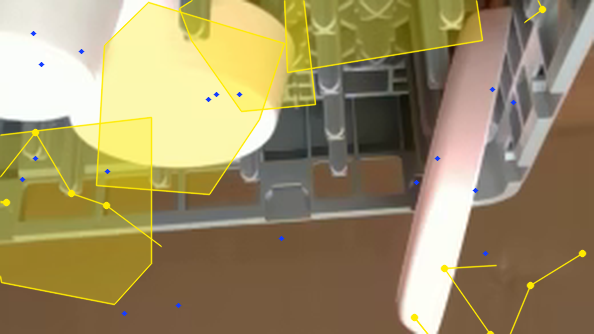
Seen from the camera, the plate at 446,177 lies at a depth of 31.5 centimeters.
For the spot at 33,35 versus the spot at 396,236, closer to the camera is the spot at 33,35.
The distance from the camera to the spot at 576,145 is 62.6 centimeters.
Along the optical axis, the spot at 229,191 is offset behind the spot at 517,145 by 10.0 centimeters.
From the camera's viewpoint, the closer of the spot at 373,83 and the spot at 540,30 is the spot at 540,30.
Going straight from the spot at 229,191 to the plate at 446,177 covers 22.8 centimeters.
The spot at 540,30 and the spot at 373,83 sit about 17.9 centimeters from each other.
